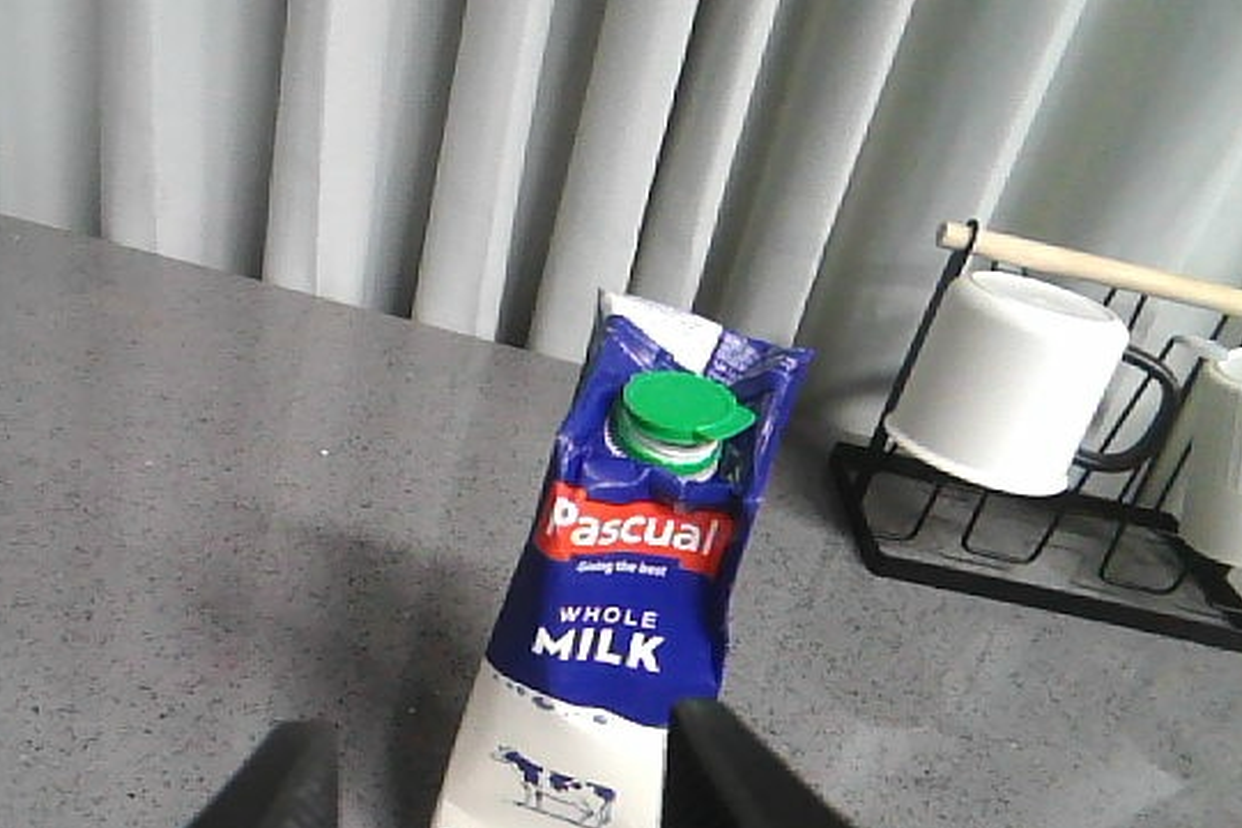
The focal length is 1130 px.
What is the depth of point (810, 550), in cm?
62.2
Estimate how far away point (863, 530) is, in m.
0.640
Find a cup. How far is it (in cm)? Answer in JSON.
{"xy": [1020, 355], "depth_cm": 52.9}
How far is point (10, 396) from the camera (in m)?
0.583
